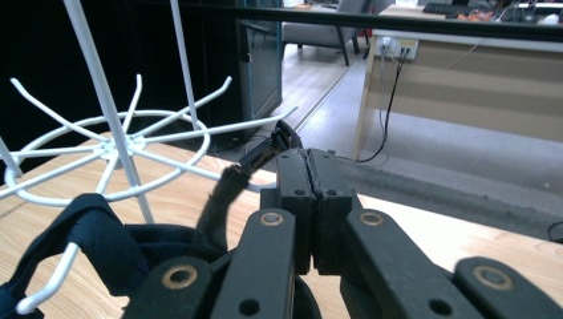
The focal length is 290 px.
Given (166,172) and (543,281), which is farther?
(166,172)

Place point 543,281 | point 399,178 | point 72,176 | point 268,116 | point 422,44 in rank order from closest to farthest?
point 543,281
point 72,176
point 422,44
point 399,178
point 268,116

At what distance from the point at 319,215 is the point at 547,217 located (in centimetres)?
170.0

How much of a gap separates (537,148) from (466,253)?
1917 mm

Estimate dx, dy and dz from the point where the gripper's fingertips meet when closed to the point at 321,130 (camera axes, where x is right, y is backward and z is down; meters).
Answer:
(0.267, -1.818, -0.195)

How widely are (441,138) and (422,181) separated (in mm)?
510

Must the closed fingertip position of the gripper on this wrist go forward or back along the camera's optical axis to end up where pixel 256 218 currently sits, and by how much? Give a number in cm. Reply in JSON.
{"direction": "back", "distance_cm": 4.1}

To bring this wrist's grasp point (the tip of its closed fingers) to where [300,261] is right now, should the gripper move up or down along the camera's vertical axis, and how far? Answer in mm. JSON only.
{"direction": "down", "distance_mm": 23}

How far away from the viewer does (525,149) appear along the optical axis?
171.6cm

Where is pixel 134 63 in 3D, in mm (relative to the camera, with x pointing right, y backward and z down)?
(-676, -1330, -445)

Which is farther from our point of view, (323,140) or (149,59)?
(323,140)

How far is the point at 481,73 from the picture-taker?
1.16 m

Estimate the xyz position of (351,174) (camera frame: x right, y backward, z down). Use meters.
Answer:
(0.378, -1.549, 0.084)

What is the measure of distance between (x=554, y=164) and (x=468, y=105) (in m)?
0.83

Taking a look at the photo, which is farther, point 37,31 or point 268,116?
point 268,116

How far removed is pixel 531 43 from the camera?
1034 millimetres

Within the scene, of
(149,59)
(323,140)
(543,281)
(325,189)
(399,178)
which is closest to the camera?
(325,189)

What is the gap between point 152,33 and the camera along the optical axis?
1.35 m

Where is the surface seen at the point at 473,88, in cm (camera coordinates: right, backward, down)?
(80.7, -120.0, -29.6)

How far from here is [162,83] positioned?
1495mm

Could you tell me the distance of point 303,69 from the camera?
2982 mm

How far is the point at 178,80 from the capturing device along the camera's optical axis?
4.733ft

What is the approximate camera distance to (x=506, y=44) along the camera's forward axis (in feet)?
3.46

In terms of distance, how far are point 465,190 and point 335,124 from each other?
88.7 cm

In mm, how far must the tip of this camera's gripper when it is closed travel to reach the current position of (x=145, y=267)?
88

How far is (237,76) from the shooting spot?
1.45m

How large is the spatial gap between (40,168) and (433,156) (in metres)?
1.75
